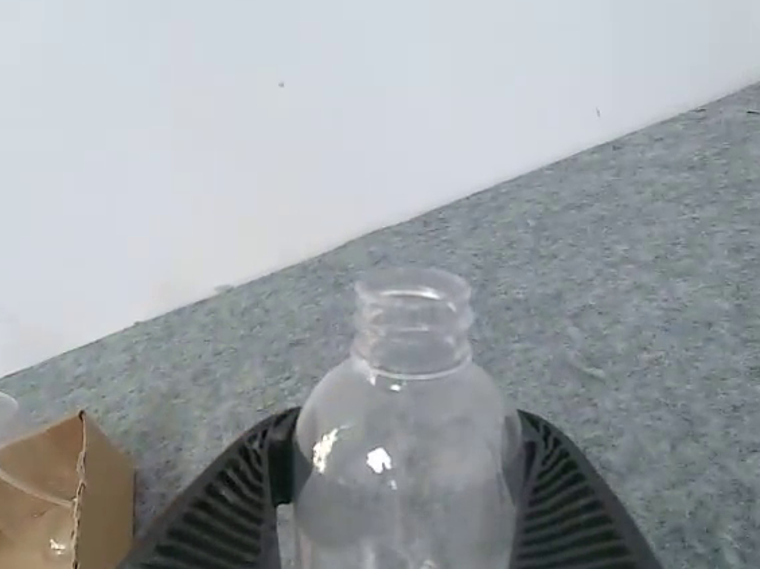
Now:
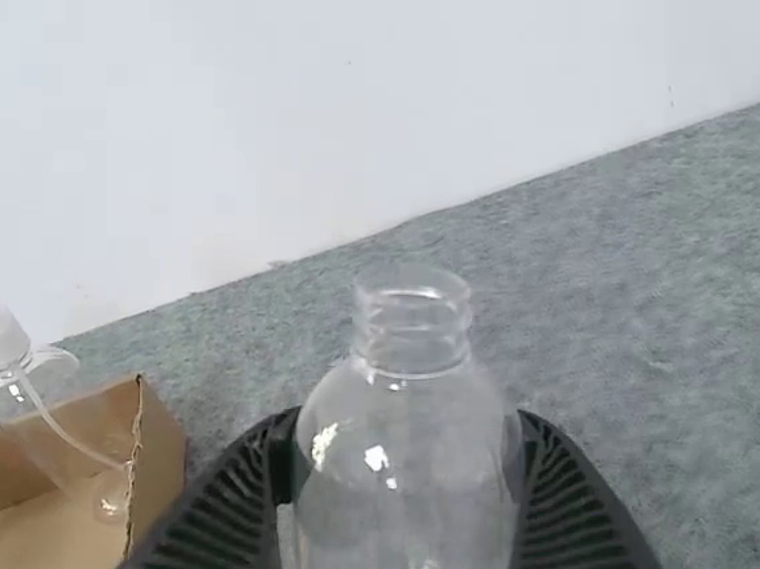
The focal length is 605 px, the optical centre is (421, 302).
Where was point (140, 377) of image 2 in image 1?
[83, 412]
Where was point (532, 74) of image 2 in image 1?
[463, 95]
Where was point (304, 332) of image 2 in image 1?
[251, 357]
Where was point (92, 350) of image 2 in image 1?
[34, 387]
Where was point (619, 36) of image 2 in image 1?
[544, 57]
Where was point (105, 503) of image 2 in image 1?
[53, 543]
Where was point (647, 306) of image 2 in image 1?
[580, 314]
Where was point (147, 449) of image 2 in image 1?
[91, 487]
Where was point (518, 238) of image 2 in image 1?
[459, 253]
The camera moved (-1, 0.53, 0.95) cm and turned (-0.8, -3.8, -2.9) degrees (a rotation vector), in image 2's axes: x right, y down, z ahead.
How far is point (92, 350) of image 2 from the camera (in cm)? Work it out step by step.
Same point in image 1: (34, 387)
Lens distortion: small
Corrected for the turn = (34, 387) rotated by (0.8, 3.8, 2.9) degrees = (85, 357)
Parallax in x = 85 - 92 = -7 px, too small to triangulate
Depth by eye ≈ 44.7 cm
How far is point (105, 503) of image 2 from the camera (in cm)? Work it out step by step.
Same point in image 1: (53, 543)
Lens distortion: small
Corrected for the turn = (53, 543) rotated by (0.8, 3.8, 2.9) degrees = (97, 507)
Parallax in x = 97 - 105 = -8 px, too small to triangulate
Depth by eye ≈ 32.5 cm
